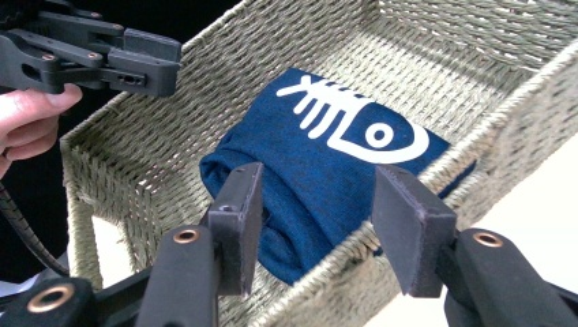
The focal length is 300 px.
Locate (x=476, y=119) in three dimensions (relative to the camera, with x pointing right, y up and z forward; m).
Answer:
(0.169, 0.040, 0.265)

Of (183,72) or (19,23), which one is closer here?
(19,23)

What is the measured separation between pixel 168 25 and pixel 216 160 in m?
0.241

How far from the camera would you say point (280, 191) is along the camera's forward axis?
0.233 meters

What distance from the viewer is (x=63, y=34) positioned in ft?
0.677

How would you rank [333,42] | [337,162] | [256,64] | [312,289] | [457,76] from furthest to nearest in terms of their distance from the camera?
1. [333,42]
2. [256,64]
3. [457,76]
4. [337,162]
5. [312,289]

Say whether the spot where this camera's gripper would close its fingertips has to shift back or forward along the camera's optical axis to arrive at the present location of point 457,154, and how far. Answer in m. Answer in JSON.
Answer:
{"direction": "forward", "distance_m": 0.021}

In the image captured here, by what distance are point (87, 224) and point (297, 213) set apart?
0.513 ft

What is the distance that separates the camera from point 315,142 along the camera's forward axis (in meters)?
0.253

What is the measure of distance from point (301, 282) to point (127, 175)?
0.279 metres

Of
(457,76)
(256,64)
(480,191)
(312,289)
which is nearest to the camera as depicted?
(312,289)

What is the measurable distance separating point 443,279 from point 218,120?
12.57 inches

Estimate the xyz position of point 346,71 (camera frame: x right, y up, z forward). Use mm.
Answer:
(71, 111, 359)

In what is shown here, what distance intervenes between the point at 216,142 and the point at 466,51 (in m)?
0.299

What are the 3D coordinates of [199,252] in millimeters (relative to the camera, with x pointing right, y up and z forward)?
(-19, -19, 62)

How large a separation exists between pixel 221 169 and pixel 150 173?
12.3cm

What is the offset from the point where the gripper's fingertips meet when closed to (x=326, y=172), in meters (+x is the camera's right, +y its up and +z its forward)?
(0.020, 0.000, 0.116)

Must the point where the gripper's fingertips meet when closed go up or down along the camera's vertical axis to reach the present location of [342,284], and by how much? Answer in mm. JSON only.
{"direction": "down", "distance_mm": 51}

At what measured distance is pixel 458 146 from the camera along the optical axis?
0.134m

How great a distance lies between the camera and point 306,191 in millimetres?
225

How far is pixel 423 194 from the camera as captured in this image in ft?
0.256

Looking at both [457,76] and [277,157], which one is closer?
[277,157]

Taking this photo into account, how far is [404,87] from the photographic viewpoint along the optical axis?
12.35 inches

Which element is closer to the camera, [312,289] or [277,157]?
[312,289]

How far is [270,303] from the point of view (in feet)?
0.799

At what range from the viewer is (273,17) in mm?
319

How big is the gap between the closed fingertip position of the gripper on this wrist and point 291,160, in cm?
13.6
